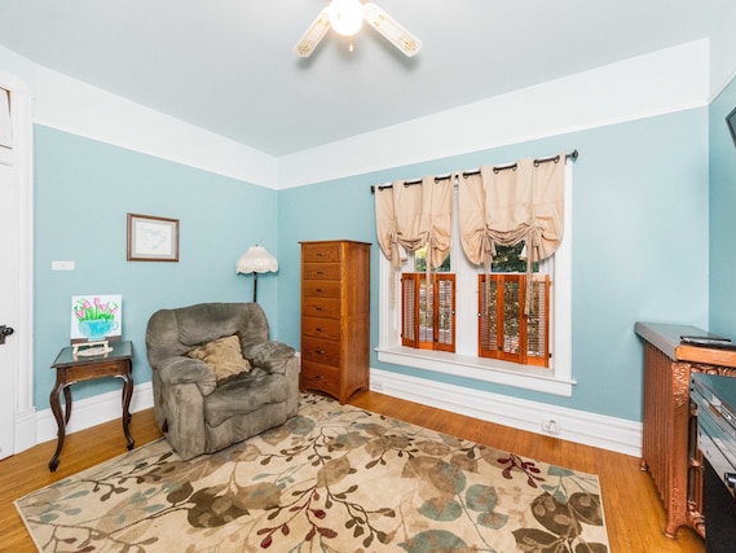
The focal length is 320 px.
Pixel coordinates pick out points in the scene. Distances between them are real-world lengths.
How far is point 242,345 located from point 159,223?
4.80 feet

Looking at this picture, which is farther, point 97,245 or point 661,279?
point 97,245

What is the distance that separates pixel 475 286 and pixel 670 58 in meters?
2.09

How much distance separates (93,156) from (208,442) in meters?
2.55

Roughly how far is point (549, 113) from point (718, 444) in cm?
241

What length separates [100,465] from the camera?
7.23 feet

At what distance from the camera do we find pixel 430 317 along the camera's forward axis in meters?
3.24

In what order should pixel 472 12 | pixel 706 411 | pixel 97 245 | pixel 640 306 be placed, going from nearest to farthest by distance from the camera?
1. pixel 706 411
2. pixel 472 12
3. pixel 640 306
4. pixel 97 245

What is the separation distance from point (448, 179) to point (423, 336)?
5.19 feet

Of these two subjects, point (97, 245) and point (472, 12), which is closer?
point (472, 12)

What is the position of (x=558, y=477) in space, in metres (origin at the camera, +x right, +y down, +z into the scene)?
(1.21, 1.27, 1.96)

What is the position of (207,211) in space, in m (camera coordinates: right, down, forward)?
(-1.76, -0.72, 3.57)

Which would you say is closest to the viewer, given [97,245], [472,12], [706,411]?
[706,411]

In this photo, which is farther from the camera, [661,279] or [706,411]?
[661,279]

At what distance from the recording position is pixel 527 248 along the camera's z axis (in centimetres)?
248

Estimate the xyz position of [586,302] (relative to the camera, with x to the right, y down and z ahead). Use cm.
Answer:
(169, 20, 237)

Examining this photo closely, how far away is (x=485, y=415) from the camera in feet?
9.08

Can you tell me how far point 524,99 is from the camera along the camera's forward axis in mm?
2599

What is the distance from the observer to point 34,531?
5.44 feet

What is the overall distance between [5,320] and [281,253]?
247 cm

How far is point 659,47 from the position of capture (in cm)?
207

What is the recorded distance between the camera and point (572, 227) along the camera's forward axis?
7.88 ft

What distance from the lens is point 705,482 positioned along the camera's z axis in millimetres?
1253
